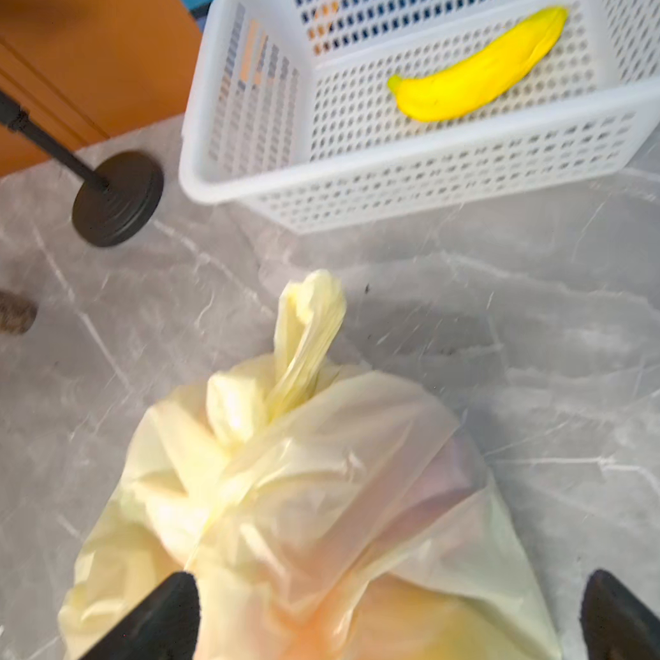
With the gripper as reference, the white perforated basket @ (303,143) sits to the left.
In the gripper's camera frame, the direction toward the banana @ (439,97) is up.
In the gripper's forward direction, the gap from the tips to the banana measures 34 centimeters.
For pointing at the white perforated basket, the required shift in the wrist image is up.
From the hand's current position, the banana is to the right.
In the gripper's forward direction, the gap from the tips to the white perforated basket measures 40 centimeters.
